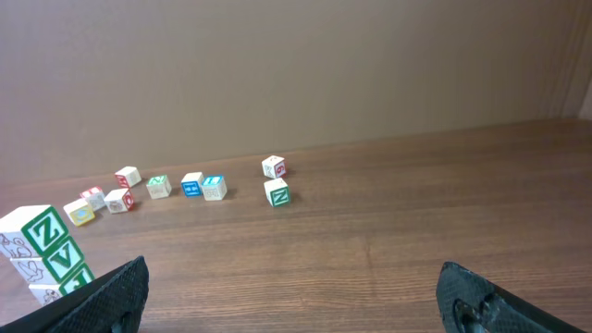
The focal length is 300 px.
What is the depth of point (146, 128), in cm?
61.8
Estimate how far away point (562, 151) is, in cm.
48.7
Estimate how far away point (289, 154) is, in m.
0.614
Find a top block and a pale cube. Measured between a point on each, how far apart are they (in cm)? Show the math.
Top block: at (33, 229), depth ≈ 22.3 cm
Pale cube: at (215, 184), depth ≈ 48.6 cm
Difference in the image plane ≈ 7.1 cm
Depth difference = 48.6 - 22.3 = 26.3 cm
Distance = sqrt(difference in the image plane^2 + depth difference^2) = sqrt(7.1^2 + 26.3^2) = 27.2 cm
